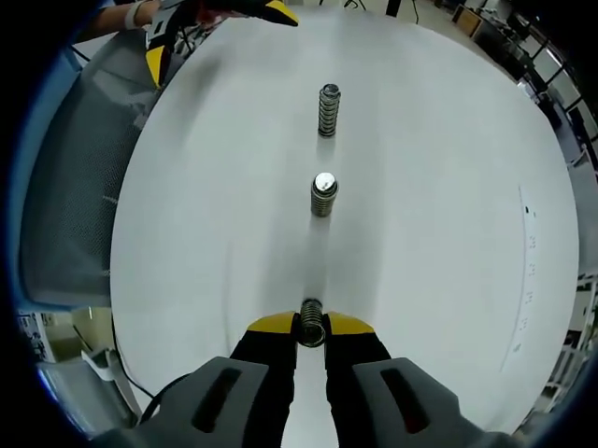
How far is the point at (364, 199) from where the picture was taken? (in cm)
around 16.0 cm
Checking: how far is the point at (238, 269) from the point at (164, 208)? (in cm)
around 10.5 cm
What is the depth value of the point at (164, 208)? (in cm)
around 16.4 cm
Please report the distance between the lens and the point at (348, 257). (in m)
around 0.154 m
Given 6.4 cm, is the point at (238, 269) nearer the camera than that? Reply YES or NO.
NO
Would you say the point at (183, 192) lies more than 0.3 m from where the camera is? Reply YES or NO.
NO
